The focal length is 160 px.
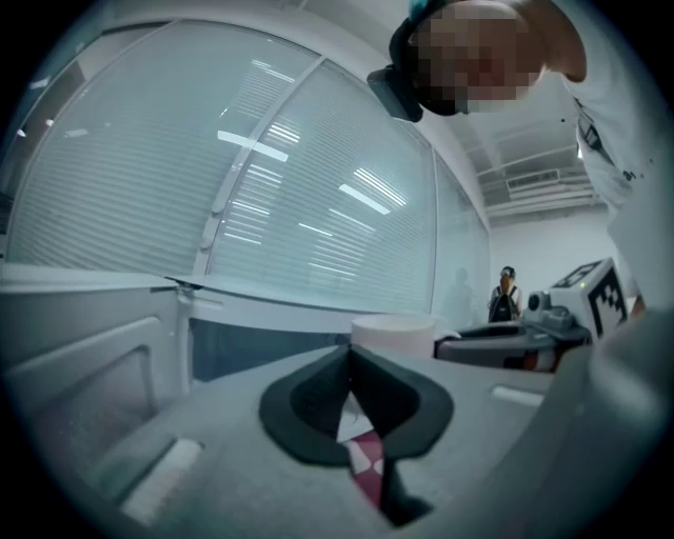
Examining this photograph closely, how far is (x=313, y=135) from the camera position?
0.57m

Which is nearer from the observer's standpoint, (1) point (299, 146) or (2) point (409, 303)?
(1) point (299, 146)

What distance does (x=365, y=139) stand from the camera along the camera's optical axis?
748 mm

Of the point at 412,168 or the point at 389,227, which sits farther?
the point at 412,168

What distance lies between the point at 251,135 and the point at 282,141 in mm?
125

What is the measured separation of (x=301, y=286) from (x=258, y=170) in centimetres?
43.3

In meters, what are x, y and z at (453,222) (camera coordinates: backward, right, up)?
(-1.326, 1.114, 0.457)

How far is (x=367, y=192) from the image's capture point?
2.381 feet

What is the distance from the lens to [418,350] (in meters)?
0.12

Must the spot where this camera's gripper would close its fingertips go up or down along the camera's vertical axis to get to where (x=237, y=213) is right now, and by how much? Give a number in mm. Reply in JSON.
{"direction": "up", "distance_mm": 227}

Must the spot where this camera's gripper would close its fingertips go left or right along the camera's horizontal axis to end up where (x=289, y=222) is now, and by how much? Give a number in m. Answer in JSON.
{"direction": "left", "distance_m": 0.180}

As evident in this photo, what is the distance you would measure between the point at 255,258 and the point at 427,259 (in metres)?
1.01

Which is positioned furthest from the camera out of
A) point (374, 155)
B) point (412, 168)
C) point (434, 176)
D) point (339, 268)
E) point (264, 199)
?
point (434, 176)

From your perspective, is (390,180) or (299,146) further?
(390,180)

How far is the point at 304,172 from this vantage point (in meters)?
0.55

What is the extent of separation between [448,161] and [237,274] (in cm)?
223.3

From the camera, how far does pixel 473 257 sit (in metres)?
1.67

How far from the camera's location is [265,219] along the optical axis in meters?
0.48

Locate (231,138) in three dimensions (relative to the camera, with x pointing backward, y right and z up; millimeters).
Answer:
(-385, -366, 445)

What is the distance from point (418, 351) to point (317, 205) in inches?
22.80

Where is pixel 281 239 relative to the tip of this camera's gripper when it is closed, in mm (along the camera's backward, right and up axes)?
(-396, -199, 153)

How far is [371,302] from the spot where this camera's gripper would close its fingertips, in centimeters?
62.7

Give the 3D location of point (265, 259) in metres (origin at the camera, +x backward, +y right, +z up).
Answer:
(-0.477, -0.233, 0.031)

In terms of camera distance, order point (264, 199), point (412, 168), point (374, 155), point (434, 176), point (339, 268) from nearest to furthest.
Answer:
1. point (264, 199)
2. point (339, 268)
3. point (374, 155)
4. point (412, 168)
5. point (434, 176)

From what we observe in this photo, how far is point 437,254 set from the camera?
3.542ft

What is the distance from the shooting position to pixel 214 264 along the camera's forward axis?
0.39 metres

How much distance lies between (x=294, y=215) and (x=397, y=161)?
82.4cm
